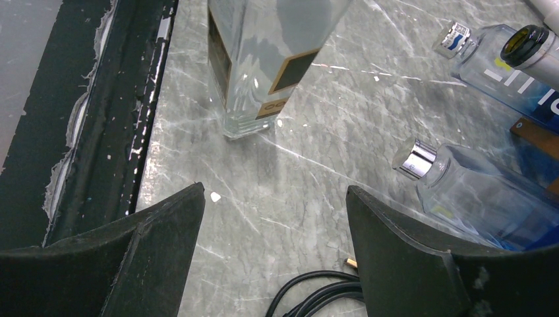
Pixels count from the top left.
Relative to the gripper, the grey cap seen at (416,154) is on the right.
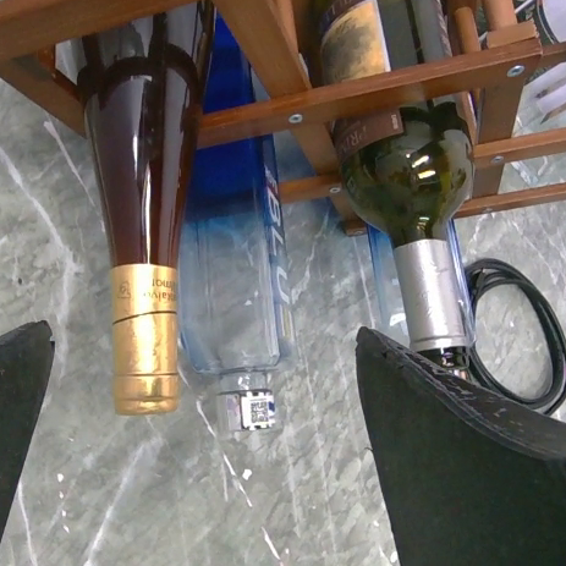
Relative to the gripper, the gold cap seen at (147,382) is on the left.
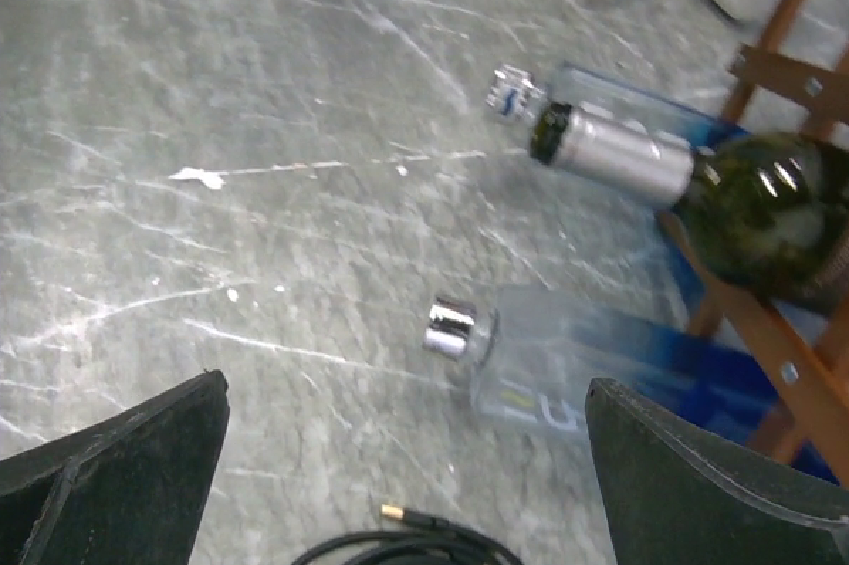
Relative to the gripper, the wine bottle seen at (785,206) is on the right.
